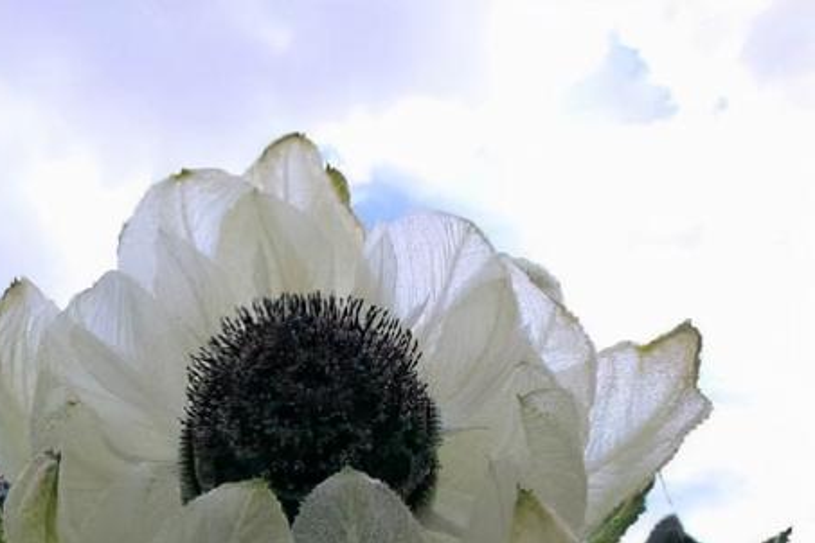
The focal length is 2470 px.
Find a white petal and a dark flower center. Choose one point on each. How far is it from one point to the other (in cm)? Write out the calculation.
White petal: at (641, 416), depth ≈ 57.1 cm
Dark flower center: at (308, 401), depth ≈ 53.4 cm
Difference in the image plane ≈ 7.8 cm
Depth difference = 57.1 - 53.4 = 3.7 cm
Distance = √(difference in the image plane² + depth difference²) = √(7.8² + 3.7²) = 8.6 cm
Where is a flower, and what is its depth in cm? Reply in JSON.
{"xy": [313, 471], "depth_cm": 52.6}
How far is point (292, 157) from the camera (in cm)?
62.0
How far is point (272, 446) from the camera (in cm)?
53.1
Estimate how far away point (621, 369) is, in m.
0.584
